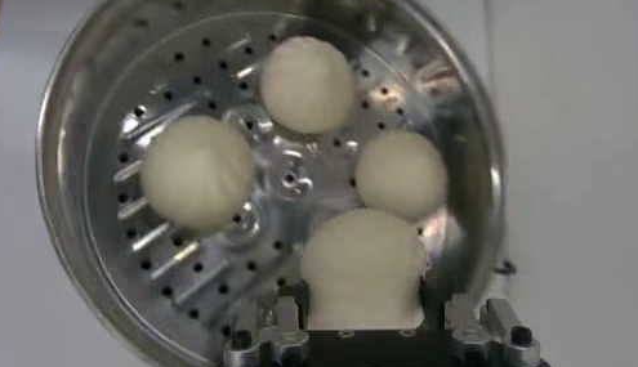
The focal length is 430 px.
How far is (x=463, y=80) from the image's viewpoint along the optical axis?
1.068 feet

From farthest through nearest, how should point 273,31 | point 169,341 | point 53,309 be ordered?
point 53,309, point 273,31, point 169,341

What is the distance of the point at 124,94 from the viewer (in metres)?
0.315

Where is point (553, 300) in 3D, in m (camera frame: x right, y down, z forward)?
(0.266, 0.133, 0.459)

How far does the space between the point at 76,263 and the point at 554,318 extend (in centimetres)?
46.5

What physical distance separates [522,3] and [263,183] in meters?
0.476

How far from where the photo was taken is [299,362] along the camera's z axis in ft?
0.479

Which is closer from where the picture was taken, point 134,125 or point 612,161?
point 134,125

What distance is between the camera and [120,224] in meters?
0.293

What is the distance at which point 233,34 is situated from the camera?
1.147ft

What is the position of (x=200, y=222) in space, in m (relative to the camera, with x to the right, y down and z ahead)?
(-0.077, 0.025, 0.283)

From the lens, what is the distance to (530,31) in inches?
21.69

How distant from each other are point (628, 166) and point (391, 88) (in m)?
0.258

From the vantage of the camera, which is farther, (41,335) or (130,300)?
(41,335)

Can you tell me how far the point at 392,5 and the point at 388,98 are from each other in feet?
0.246

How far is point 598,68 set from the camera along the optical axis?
1.467 ft

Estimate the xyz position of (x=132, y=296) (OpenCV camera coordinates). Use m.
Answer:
(-0.117, 0.071, 0.272)

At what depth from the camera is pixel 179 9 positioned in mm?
315

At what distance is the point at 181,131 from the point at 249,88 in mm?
84

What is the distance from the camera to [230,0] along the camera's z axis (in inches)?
13.05

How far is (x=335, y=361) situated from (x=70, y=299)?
358mm

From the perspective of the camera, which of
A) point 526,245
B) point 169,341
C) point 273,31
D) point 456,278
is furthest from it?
point 526,245

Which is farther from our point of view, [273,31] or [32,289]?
[32,289]
